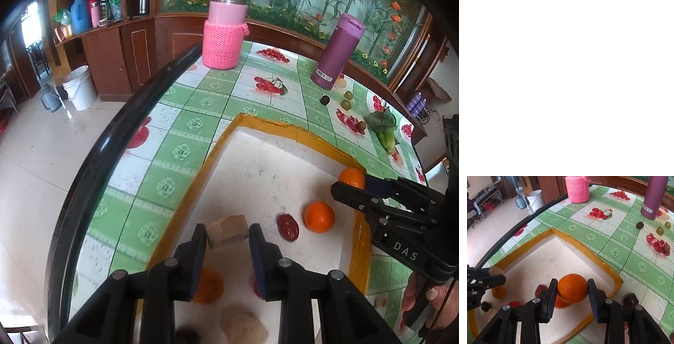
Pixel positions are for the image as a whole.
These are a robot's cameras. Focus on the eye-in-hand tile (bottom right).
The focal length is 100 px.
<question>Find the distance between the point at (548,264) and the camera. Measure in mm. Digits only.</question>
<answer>206</answer>
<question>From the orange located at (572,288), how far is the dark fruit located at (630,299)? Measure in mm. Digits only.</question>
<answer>102</answer>
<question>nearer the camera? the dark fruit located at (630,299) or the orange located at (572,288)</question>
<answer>orange</answer>
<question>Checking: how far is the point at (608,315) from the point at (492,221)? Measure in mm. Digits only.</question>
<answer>3022</answer>
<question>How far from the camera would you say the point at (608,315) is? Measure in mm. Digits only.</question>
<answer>66</answer>
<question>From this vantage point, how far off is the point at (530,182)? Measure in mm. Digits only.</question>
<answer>1401</answer>
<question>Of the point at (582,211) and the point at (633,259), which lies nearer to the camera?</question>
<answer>point at (633,259)</answer>
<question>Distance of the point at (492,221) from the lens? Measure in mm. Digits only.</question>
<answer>1971</answer>
